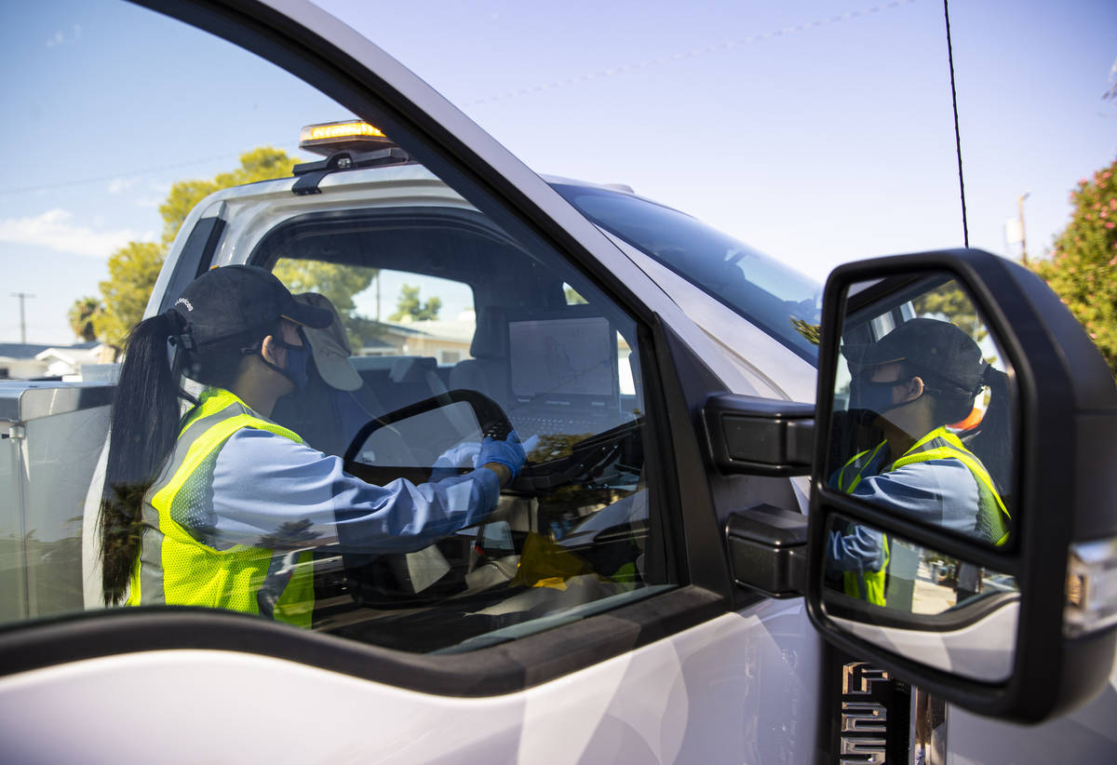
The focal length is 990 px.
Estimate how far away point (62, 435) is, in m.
1.55
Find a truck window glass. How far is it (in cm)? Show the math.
Position in the image: (711, 263)
Edges: (555, 183), (816, 324)
Size in the image = sqrt((816 - 555)^2 + (324 - 183)^2) = 297 px
Real size ≈ 70.7 cm
Depth = focal length * real size / size in the image = 990 * 70.7 / 297 = 235.7 cm
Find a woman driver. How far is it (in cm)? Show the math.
Position in the image: (248, 463)
Edges: (117, 390), (409, 551)
Size in the image = sqrt((409 - 117)^2 + (551 - 390)^2) = 333 px
Real size ≈ 51.9 cm
Depth = focal length * real size / size in the image = 990 * 51.9 / 333 = 154.3 cm
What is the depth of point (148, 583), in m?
1.45
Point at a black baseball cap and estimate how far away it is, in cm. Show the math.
Position in the image: (240, 303)
Edges: (173, 305), (331, 315)
Size in the image = sqrt((331 - 173)^2 + (315 - 305)^2) = 158 px
Real size ≈ 27.4 cm
Depth = focal length * real size / size in the image = 990 * 27.4 / 158 = 171.7 cm
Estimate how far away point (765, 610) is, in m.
1.58
